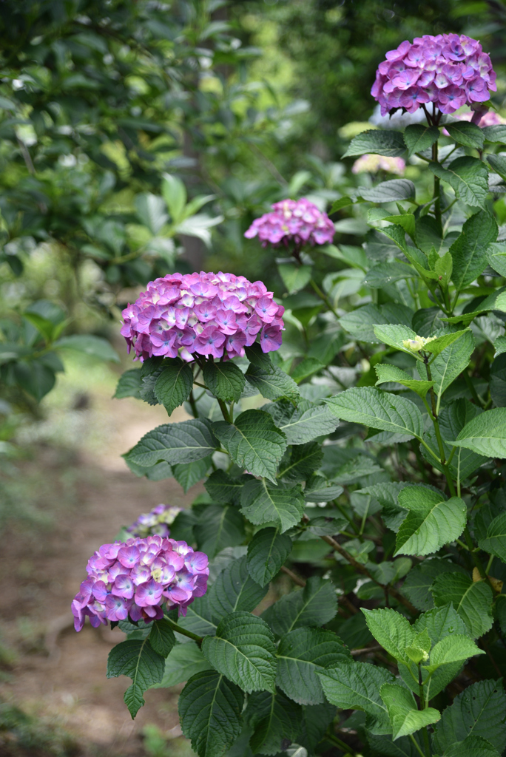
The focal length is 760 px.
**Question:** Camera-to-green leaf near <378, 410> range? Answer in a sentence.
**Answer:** Its depth is about 809mm.

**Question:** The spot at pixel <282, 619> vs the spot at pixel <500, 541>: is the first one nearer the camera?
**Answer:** no

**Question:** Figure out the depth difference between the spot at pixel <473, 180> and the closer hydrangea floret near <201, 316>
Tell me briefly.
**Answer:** by 122mm

